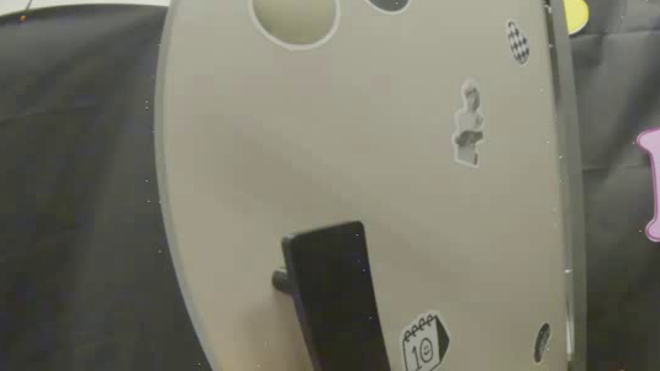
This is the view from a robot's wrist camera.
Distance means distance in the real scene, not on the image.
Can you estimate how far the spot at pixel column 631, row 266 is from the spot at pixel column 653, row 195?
212 mm
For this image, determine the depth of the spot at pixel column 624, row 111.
719 mm
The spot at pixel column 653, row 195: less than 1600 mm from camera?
yes
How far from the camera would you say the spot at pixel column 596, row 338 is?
764 mm
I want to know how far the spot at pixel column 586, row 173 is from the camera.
784 mm
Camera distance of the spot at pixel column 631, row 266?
714 mm
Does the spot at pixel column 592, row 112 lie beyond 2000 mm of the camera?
no
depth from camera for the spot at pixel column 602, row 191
760 mm
